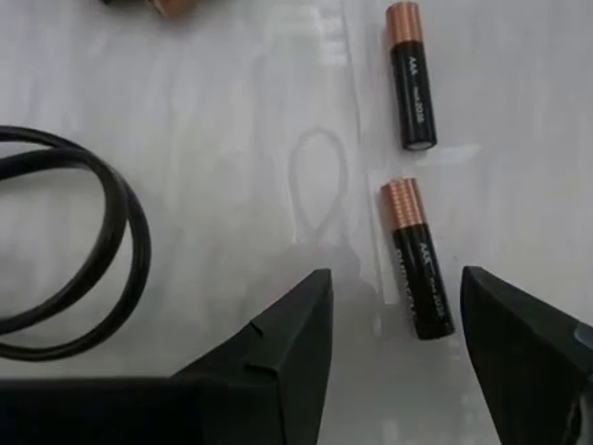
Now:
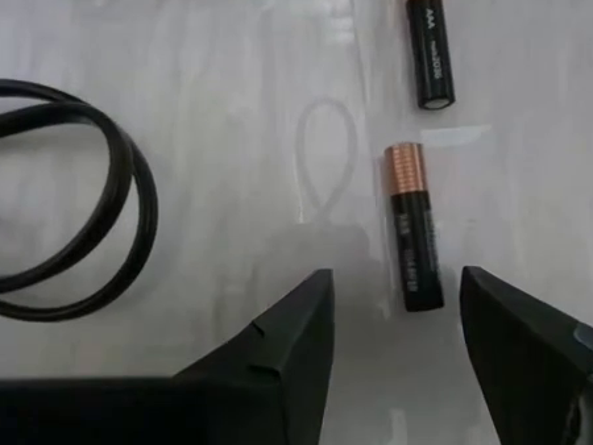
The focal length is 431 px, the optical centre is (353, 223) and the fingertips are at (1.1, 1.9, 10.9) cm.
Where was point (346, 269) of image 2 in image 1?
[343, 291]
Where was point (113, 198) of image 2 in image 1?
[109, 241]
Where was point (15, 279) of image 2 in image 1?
[13, 321]
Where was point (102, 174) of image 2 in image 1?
[97, 218]
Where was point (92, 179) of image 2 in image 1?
[87, 219]
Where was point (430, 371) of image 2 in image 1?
[428, 391]
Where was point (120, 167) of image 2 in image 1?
[114, 209]
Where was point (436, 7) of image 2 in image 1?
[419, 55]
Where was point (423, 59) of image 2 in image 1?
[407, 105]
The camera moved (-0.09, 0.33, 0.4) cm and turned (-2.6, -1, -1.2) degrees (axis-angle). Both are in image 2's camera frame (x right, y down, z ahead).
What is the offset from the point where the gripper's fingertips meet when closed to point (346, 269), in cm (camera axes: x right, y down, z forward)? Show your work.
Match in image 1: (343, 291)
Lens distortion: small
Without the rotation = (343, 291) rotated by (2.6, 1, 1.2) degrees = (349, 271)
Parallax in x = 349 - 346 = 3 px, too small to triangulate
Depth ≈ 11.6 cm
Right of the camera = (x - centre x) × depth / focal length = (346 - 353) × 11.6 / 431 = -0.2 cm
Down from the camera = (y - centre y) × depth / focal length = (269 - 223) × 11.6 / 431 = 1.2 cm
From the fingertips = (right, down, depth) - fingertips = (-0.2, 1.2, 11.6) - (1.1, 1.9, 10.9) = (-1.3, -0.7, 0.7) cm
Between the fingers? maybe
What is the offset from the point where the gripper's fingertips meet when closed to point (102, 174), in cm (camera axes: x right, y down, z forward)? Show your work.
Match in image 1: (97, 218)
Lens distortion: small, but the shift is too small to rely on once the turn is undone
Depth ≈ 11.1 cm
Right of the camera = (x - centre x) × depth / focal length = (102 - 353) × 11.1 / 431 = -6.5 cm
Down from the camera = (y - centre y) × depth / focal length = (174 - 223) × 11.1 / 431 = -1.3 cm
From the fingertips = (right, down, depth) - fingertips = (-6.5, -1.3, 11.1) - (1.1, 1.9, 10.9) = (-7.6, -3.2, 0.2) cm
Between the fingers? no
